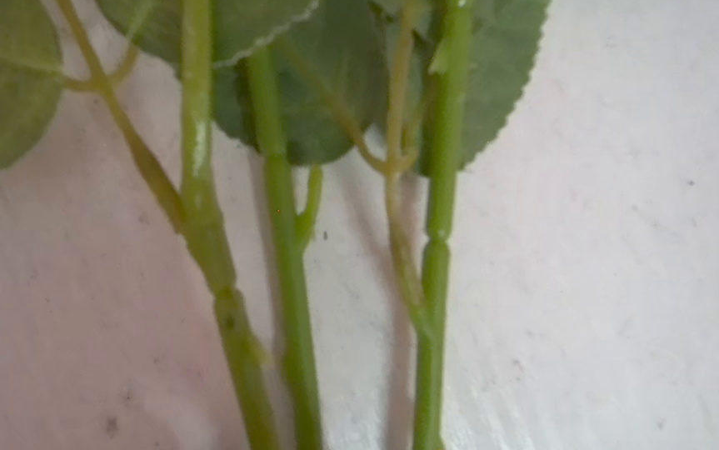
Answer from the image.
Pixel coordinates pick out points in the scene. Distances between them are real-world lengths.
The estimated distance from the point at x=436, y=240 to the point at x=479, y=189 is 1.5 cm.
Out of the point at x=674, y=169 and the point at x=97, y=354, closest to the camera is the point at x=97, y=354.
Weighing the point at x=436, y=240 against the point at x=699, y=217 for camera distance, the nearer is the point at x=436, y=240.
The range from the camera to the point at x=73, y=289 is 8.9 cm.
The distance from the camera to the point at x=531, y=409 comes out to 11.8 cm.
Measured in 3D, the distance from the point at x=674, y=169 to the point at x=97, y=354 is 11.5 cm.
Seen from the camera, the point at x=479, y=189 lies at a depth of 11.2 cm.
